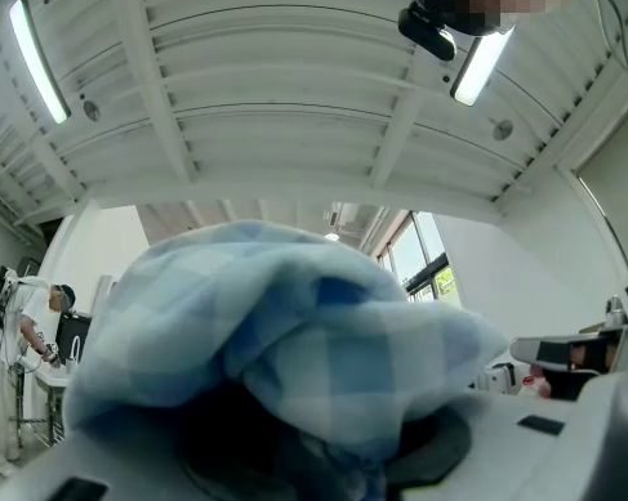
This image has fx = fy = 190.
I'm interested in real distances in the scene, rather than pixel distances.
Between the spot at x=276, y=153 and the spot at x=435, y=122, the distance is 1.52 metres.
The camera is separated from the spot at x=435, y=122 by 1.46 metres.
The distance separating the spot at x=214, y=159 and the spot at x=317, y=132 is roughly 1.07 metres.
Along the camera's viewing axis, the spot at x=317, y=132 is 1.65 metres out.
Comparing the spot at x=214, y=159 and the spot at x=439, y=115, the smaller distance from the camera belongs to the spot at x=439, y=115.
